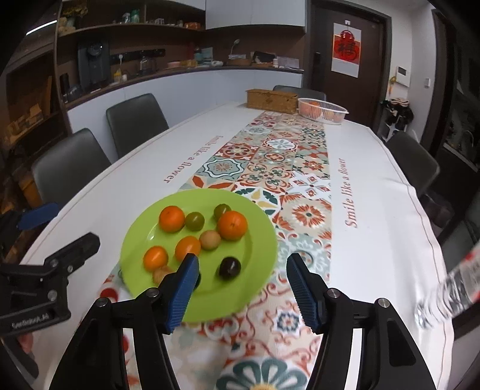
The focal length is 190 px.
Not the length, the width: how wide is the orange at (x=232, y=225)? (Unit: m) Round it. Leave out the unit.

0.04

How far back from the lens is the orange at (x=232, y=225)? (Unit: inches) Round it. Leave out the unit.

9

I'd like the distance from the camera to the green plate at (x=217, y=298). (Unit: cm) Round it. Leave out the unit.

19

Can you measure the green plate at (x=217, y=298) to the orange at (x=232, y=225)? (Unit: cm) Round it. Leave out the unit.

10

